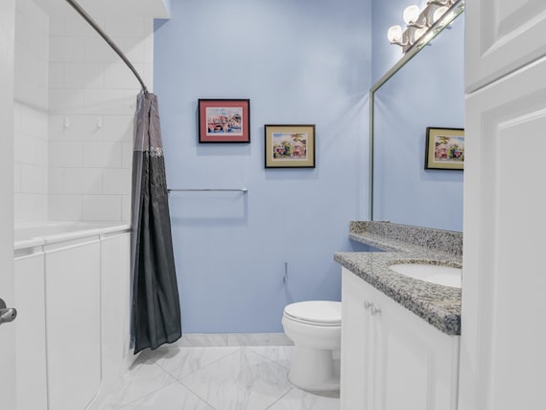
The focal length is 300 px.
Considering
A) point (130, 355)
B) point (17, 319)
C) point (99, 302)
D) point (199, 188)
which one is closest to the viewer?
point (17, 319)

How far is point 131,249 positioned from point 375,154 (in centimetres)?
174

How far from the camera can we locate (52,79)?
6.57 feet

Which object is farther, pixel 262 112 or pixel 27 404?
pixel 262 112

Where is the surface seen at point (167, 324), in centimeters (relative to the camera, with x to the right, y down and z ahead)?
(-67, 75, 187)

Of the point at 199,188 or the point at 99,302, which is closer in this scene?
the point at 99,302

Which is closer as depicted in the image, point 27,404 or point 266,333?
point 27,404

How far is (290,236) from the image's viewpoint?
2.18m

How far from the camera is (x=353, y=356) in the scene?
1099mm

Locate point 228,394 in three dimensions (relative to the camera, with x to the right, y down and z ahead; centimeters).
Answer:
(-24, 101, 160)

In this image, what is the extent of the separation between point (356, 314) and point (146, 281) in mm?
1292

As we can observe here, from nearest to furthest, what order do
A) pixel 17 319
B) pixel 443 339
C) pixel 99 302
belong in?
1. pixel 443 339
2. pixel 17 319
3. pixel 99 302

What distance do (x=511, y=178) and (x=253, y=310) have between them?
193cm

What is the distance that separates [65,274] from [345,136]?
6.13ft

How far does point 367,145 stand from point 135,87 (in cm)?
168

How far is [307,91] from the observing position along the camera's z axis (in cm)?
218

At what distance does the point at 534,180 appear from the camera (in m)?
0.45

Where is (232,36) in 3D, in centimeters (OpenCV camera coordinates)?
(-29, -120, 213)

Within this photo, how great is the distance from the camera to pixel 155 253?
1862 millimetres

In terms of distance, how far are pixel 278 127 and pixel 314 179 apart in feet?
1.47

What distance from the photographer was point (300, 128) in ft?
7.08

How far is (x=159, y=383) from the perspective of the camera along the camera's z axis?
1660 mm

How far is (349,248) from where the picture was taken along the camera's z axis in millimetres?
2214
